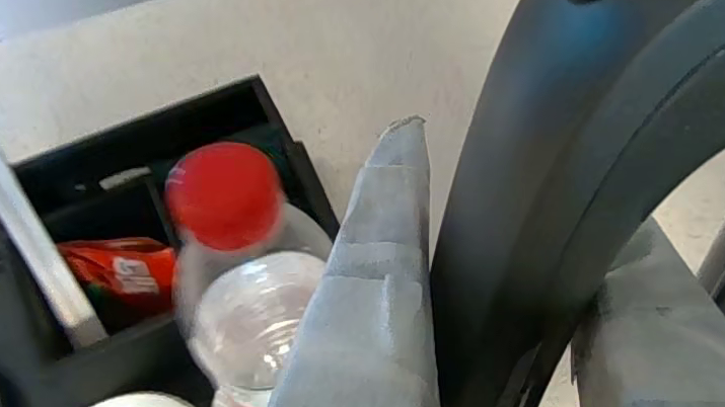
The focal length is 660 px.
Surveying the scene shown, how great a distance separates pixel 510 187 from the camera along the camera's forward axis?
0.084 metres

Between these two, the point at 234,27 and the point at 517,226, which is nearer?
the point at 517,226

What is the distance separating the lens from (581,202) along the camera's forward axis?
3.06 inches

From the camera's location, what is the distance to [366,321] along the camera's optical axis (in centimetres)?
8.6

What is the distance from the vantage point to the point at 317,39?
596 millimetres

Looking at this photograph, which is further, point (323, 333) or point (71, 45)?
point (71, 45)

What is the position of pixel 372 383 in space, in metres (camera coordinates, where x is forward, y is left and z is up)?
(0.077, -0.001, -0.021)

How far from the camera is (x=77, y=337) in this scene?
38.9 centimetres

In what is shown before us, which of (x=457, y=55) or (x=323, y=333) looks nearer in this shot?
(x=323, y=333)

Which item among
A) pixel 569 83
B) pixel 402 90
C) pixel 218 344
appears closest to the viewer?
pixel 569 83

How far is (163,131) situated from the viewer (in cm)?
46.8

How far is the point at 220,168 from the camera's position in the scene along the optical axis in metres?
0.224

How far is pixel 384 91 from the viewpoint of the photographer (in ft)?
1.796

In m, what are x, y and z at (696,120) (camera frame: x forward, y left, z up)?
(0.072, -0.038, 0.009)

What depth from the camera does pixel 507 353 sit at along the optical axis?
0.093 m

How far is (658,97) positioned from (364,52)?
20.69 inches

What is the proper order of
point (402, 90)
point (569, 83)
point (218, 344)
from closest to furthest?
point (569, 83) → point (218, 344) → point (402, 90)

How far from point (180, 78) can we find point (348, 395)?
1.779ft

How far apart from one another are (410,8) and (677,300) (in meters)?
0.559

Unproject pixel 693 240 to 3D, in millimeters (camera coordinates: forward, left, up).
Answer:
(423, -222, -25)

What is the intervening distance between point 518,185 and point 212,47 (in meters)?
0.559

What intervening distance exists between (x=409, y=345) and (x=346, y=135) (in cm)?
44.4

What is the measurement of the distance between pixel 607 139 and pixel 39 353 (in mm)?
365
